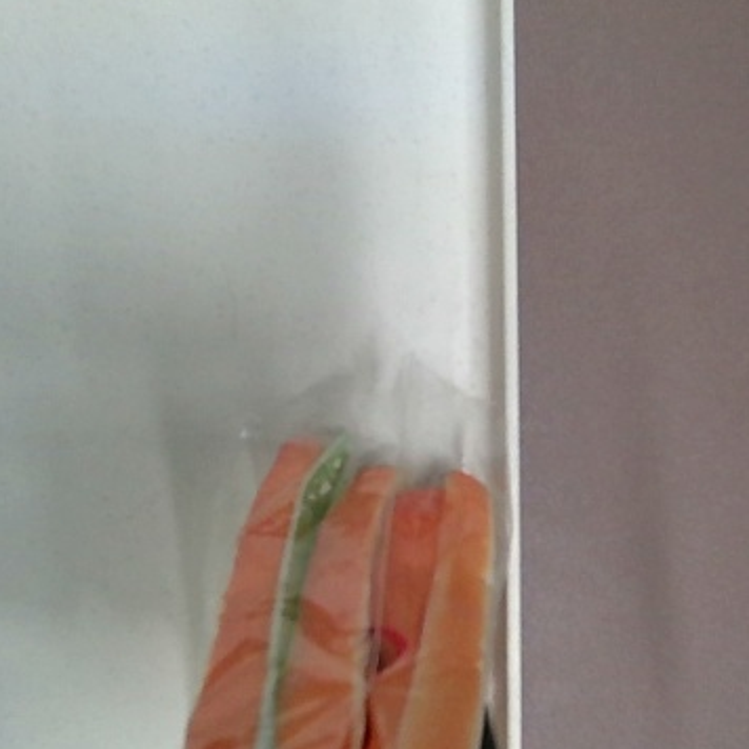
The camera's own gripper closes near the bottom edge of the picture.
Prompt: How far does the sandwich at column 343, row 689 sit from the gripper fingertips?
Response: 34 millimeters in a straight line.

